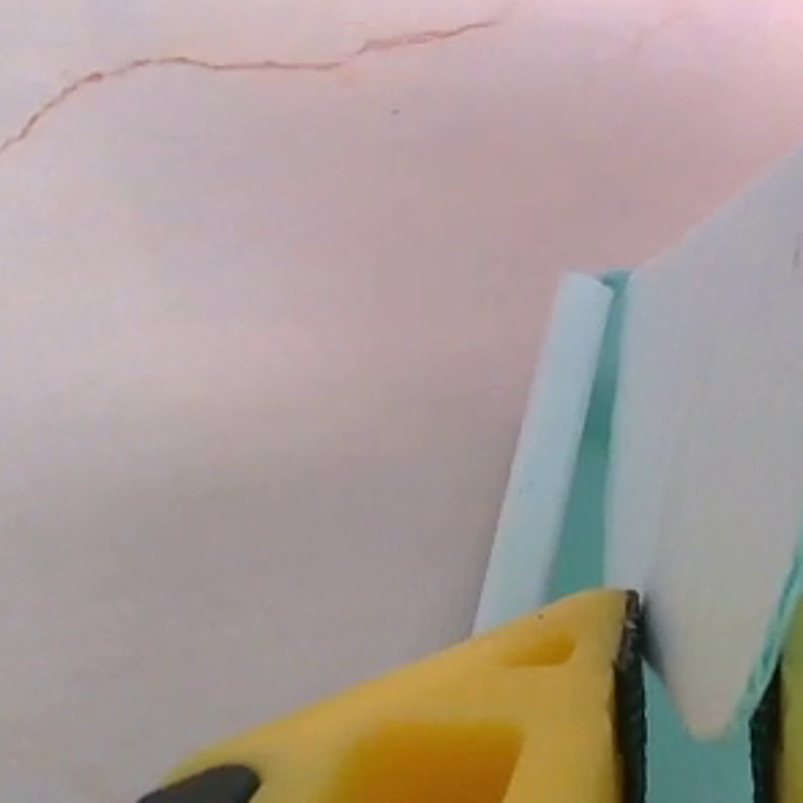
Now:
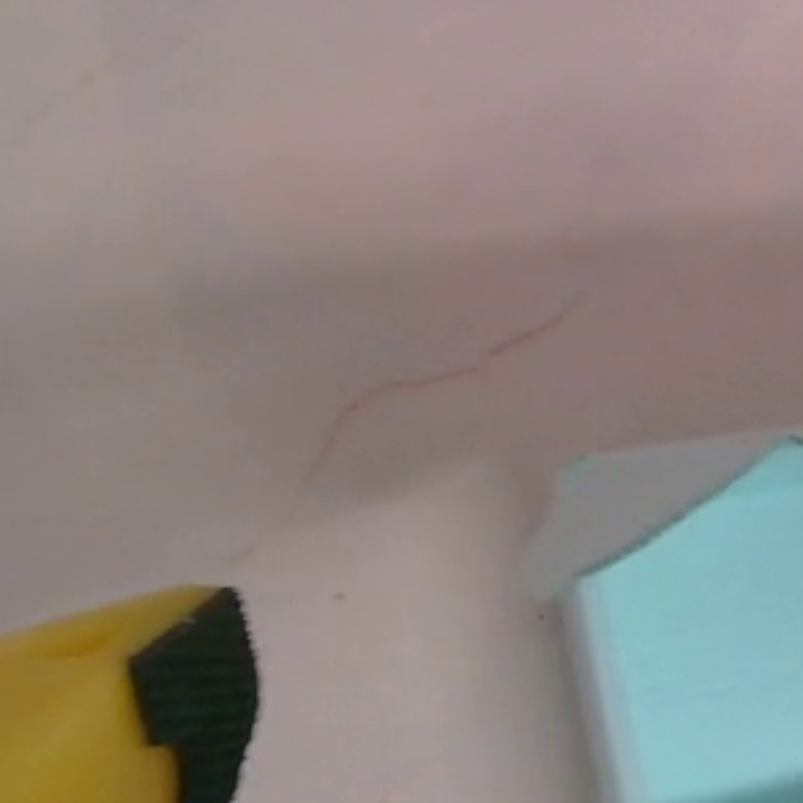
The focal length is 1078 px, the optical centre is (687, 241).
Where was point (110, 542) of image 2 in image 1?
out of view
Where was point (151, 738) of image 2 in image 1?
on the gripper
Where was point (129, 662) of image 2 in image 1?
on the gripper
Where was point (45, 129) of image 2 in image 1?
out of view
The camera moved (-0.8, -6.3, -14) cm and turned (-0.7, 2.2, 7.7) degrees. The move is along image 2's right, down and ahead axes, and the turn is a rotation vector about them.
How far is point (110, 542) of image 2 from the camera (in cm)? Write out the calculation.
Same point in image 1: out of view, so can't triangulate
Depth by eye ≈ 27.5 cm
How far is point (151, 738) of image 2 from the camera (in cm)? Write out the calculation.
Same point in image 1: it moves with the camera, so can't triangulate
Depth by eye ≈ 7.8 cm
